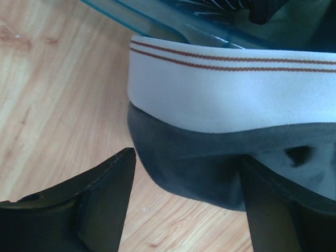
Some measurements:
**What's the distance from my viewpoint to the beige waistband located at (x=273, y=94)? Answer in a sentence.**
From where the picture was taken, the beige waistband located at (x=273, y=94) is about 87mm away.

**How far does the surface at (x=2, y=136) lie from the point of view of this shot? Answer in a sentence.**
Measured from the camera, the surface at (x=2, y=136) is 227mm away.

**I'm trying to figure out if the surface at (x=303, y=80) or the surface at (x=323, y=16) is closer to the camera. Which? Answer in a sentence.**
Of the surface at (x=303, y=80) and the surface at (x=323, y=16), the one in front from the camera's view is the surface at (x=303, y=80).

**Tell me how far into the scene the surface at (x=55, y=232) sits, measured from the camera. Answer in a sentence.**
Measured from the camera, the surface at (x=55, y=232) is 64mm away.

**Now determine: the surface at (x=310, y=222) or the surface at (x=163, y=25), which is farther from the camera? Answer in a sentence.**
Of the surface at (x=310, y=222) and the surface at (x=163, y=25), the one farther from the camera is the surface at (x=163, y=25).

